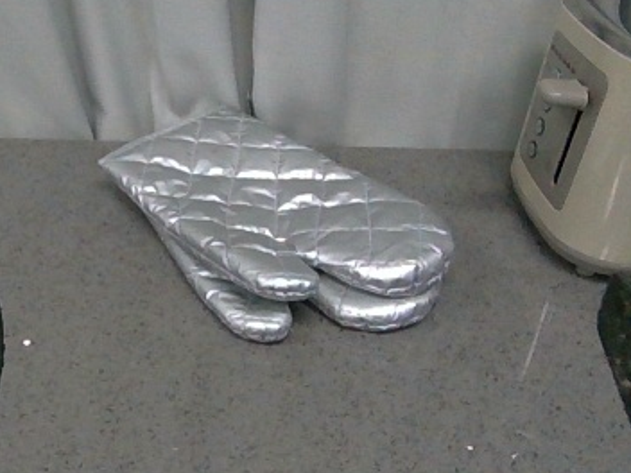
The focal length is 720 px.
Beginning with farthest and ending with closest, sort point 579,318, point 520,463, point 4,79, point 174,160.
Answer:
1. point 4,79
2. point 174,160
3. point 579,318
4. point 520,463

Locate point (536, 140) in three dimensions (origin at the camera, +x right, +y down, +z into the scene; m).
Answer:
(0.173, -0.077, 0.584)

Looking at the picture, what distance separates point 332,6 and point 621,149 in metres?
0.249

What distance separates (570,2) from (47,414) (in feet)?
1.505

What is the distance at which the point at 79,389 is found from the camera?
435 millimetres

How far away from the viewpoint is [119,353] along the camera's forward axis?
463 mm

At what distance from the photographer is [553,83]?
0.515 meters

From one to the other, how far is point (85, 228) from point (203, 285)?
0.126 metres

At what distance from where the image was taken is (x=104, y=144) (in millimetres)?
664

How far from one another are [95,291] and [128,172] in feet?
0.345

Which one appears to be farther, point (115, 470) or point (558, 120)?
point (558, 120)

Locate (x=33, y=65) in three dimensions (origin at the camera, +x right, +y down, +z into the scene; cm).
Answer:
(-25.4, -15.4, 61.0)

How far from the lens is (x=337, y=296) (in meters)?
0.499

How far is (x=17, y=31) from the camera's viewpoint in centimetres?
58.8

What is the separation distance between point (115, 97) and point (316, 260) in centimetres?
28.1

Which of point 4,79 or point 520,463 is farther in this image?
point 4,79

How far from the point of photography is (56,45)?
599 mm

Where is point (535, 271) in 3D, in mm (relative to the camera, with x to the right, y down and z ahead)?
(166, 25, 578)

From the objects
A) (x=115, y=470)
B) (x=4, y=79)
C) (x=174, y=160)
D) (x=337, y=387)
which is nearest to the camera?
(x=115, y=470)

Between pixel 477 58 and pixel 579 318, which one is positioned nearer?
pixel 579 318

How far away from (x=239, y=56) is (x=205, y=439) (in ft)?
1.161

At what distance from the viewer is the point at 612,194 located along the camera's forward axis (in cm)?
51.9

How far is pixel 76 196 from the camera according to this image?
593 millimetres
